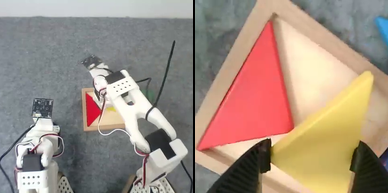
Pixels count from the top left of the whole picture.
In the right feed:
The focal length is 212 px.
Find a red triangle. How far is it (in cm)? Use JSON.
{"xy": [251, 113], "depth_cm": 14.5}
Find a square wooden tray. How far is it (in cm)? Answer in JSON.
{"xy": [224, 79], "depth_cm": 14.0}
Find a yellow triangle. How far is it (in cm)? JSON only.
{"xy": [327, 150], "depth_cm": 12.3}
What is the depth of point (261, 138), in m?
0.155
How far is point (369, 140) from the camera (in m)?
0.153
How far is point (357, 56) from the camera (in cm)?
13.4
